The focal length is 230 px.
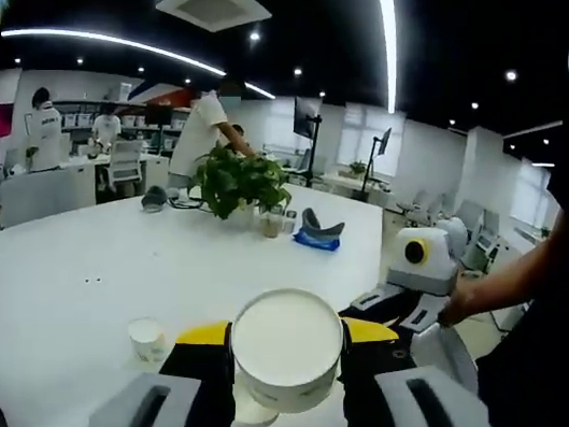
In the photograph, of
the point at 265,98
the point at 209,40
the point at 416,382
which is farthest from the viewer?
the point at 265,98

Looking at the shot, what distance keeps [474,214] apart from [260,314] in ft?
11.402

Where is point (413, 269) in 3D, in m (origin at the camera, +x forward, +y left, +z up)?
(0.203, -0.133, -0.057)

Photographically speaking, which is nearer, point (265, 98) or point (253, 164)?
point (253, 164)

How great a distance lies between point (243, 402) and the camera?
0.804ft

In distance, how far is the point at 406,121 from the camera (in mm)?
4932

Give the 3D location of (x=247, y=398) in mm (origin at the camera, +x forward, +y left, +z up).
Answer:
(254, 55, -277)

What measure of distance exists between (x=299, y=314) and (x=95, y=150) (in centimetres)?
388.5

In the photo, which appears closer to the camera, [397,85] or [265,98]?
[397,85]

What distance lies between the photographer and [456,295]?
0.653 feet

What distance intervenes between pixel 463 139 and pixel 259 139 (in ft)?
17.809

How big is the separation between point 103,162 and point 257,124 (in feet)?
15.086

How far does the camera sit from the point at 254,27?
103.48 inches

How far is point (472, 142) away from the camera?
3579mm

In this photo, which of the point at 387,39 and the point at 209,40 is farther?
the point at 209,40

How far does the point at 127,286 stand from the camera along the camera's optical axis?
0.422 meters

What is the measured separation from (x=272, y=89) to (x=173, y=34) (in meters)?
3.361

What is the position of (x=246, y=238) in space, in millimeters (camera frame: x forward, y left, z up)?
(822, 138, -90)

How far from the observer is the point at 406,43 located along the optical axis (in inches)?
87.10

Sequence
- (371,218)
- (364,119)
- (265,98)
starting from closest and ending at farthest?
(371,218) → (364,119) → (265,98)

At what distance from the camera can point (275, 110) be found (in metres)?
5.859

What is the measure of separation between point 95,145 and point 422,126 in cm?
703.3

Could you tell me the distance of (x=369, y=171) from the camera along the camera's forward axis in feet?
9.805
